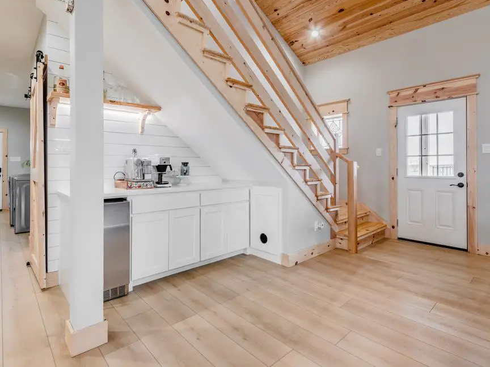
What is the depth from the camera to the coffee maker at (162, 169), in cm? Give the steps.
Edge pixels: (162, 155), (162, 187)
True span parallel to the image plane ≈ 31.9 cm
Span in the image = 187 − 155 = 32 px
Focal length ≈ 280 px
Depth = focal length × true span / span in the image = 280 × 31.9 / 32 = 279.1 cm
